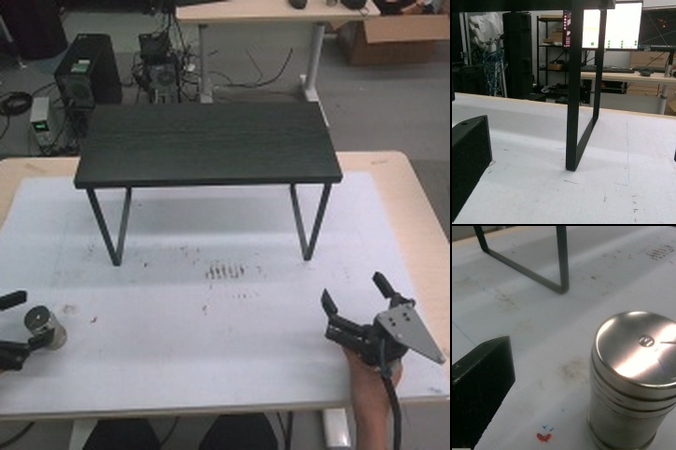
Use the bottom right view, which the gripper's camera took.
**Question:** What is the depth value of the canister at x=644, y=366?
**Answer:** Depth: 7.3 cm.

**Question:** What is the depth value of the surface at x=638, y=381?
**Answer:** Depth: 6.9 cm.

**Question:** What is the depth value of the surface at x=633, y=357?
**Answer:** Depth: 7.7 cm.

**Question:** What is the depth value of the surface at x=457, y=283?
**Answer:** Depth: 27.9 cm.

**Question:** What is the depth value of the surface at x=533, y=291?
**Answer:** Depth: 25.4 cm.

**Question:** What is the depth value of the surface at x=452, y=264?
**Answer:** Depth: 31.9 cm.

